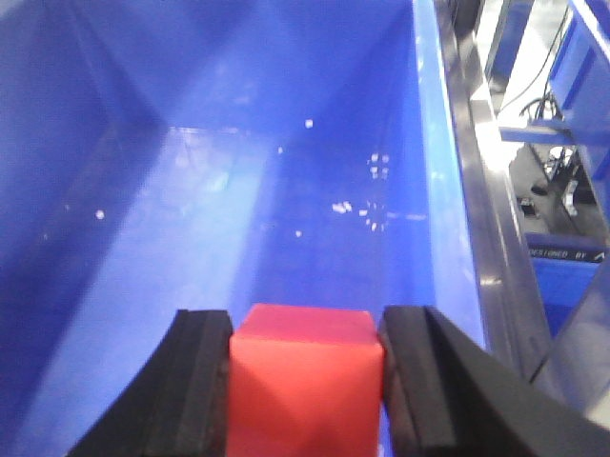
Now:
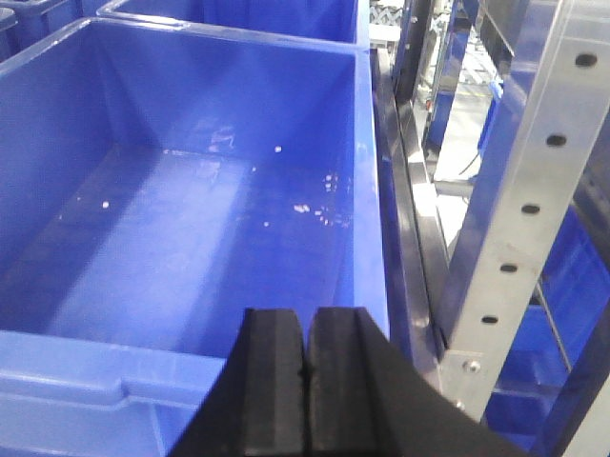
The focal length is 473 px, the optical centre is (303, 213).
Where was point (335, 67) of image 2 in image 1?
[385, 14]
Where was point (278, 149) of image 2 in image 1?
[310, 123]
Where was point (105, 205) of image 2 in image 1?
[99, 215]
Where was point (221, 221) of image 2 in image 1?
[242, 232]
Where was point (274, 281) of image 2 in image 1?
hidden
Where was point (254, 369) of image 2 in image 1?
on the gripper
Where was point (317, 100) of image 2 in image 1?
[360, 61]
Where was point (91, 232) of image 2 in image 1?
[81, 258]
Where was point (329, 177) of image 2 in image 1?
[375, 157]
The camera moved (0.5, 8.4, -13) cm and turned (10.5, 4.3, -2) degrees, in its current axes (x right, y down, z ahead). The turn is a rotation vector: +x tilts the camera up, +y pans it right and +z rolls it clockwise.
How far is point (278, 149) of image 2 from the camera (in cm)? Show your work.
In image 1: (310, 123)
Lens distortion: small
Corrected for the turn = (310, 123) rotated by (-10.5, -4.3, 2) degrees = (276, 210)
Disparity in y = 210 − 149 = 61 px
Pixels from centre = 210 − 213 = -3 px
Depth = (focal length × move down − pixels from centre × move ahead) ÷ disparity = (473 × 8.4 − (-3) × (-13)) ÷ 61 = (3973.2 − 39) ÷ 61 = 3934.2 ÷ 61 = 64.5 cm
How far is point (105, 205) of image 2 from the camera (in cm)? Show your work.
In image 1: (99, 215)
Lens distortion: small
Corrected for the turn = (99, 215) rotated by (-10.5, -4.3, 2) degrees = (50, 296)
Disparity in y = 296 − 205 = 91 px
Pixels from centre = 296 − 213 = 83 px
Depth = (focal length × move down − pixels from centre × move ahead) ÷ disparity = (473 × 8.4 − 83 × (-13)) ÷ 91 = (3973.2 − (-1079)) ÷ 91 = 5052.2 ÷ 91 = 55.5 cm
